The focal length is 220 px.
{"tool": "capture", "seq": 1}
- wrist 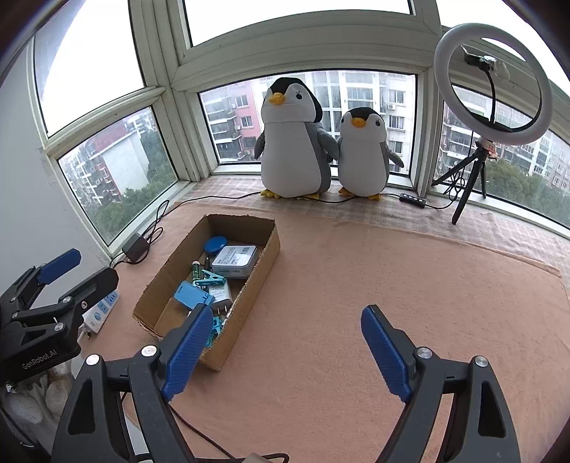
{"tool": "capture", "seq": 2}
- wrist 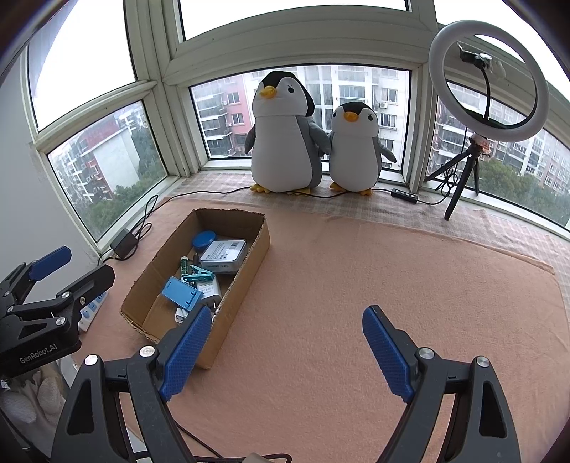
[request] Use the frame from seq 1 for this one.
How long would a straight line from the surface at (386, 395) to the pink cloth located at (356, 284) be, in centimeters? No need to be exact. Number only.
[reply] 18
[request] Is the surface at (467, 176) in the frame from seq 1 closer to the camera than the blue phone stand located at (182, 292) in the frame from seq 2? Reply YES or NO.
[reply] NO.
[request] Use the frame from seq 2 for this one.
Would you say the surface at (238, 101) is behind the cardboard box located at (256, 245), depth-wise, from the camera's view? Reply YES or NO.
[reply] YES.
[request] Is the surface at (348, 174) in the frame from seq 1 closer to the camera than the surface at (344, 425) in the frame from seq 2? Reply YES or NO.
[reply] NO.
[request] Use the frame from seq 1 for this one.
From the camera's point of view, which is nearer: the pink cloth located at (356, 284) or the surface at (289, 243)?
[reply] pink cloth located at (356, 284)
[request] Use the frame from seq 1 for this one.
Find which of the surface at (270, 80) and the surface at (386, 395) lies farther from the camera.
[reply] surface at (270, 80)
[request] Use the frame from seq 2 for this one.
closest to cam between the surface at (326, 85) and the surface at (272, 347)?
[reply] surface at (272, 347)
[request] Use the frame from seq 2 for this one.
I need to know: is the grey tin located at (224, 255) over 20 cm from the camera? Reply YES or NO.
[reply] YES.
